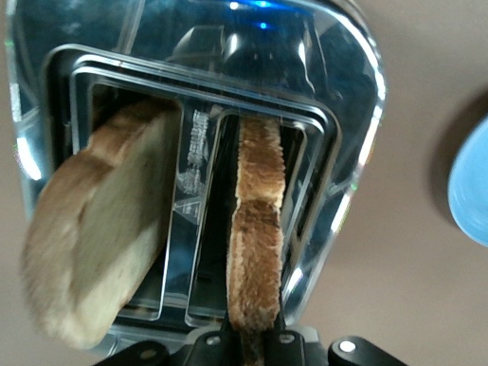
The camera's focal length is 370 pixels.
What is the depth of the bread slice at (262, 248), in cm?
13.0
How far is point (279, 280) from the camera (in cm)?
13.1
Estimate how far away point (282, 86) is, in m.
0.141
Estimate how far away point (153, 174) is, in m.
0.184
